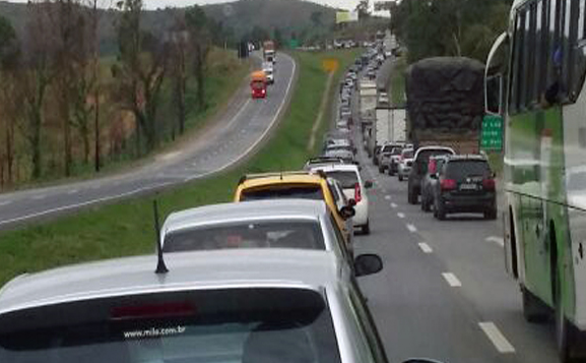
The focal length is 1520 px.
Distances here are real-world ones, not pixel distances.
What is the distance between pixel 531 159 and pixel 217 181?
145ft

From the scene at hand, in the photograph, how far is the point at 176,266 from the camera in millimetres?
5078

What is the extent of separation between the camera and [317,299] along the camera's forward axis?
15.1 feet

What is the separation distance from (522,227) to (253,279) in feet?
35.0

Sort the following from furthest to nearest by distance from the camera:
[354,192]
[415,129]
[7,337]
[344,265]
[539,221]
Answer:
[415,129] > [354,192] > [539,221] > [344,265] > [7,337]

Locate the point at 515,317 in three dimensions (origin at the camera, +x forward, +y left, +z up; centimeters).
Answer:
(1644, -241, -147)

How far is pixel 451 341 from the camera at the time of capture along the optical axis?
14.6m

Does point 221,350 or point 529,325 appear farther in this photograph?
point 529,325

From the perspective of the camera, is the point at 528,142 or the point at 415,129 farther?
the point at 415,129

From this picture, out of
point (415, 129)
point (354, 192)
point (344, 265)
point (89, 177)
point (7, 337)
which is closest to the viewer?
point (7, 337)

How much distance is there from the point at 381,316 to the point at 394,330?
4.88ft

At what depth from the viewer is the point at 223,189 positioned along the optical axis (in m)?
54.4

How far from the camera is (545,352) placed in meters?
13.6

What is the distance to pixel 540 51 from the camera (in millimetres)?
13476

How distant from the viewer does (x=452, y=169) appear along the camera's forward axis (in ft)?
125

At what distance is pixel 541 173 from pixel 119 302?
29.9 ft

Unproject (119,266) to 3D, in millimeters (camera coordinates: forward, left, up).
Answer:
(5296, 604, -297)

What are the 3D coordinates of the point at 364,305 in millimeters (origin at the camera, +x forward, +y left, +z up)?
(5700, -267, -465)

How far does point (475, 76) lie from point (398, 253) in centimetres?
2651

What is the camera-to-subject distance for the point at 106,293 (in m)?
4.62

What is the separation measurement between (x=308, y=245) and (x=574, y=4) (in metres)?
2.78

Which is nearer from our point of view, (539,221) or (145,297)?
(145,297)

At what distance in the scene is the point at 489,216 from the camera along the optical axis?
38.8 m
